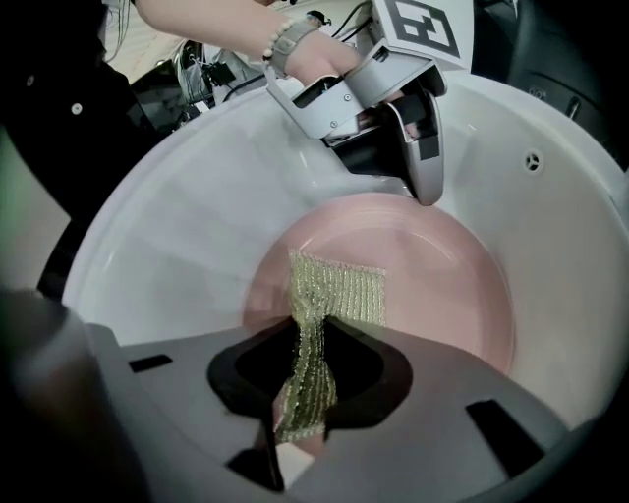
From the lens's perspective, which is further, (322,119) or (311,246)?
(311,246)

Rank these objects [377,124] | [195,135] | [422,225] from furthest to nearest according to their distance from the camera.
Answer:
[422,225], [377,124], [195,135]

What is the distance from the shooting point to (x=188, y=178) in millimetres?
82

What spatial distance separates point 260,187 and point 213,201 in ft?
0.170

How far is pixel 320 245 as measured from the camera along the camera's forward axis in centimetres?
15.7

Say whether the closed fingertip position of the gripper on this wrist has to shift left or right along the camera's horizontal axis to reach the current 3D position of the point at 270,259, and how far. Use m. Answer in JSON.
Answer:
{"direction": "left", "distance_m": 0.033}

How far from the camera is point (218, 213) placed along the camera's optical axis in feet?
0.338

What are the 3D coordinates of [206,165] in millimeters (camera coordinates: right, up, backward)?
(-85, 64, -94)

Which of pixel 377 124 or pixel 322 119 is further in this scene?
pixel 377 124

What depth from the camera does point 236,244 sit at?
113mm

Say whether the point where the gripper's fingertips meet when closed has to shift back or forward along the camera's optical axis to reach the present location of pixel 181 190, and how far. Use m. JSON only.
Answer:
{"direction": "back", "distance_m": 0.028}

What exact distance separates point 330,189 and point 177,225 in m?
0.188

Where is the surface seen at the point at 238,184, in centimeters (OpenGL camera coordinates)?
(-6.7, 5.5, -11.8)

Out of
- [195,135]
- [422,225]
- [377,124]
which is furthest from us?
[422,225]

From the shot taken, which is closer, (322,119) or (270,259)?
(322,119)

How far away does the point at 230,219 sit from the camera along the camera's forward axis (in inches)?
4.35

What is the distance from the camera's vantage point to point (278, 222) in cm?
15.2

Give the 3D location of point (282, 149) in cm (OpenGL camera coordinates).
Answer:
(-3.8, 11.7, -15.9)

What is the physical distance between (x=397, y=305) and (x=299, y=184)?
184 millimetres

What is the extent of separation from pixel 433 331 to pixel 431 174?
166 mm

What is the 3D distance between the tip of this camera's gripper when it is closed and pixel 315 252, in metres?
0.067

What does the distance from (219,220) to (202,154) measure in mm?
57

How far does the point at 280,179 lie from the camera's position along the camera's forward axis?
6.27 inches

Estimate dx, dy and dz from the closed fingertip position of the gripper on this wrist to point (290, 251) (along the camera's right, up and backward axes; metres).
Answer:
(-0.016, 0.048, -0.036)

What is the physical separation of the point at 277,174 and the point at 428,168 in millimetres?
152

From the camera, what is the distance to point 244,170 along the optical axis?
0.403 ft

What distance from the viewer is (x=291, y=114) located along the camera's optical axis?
93 mm
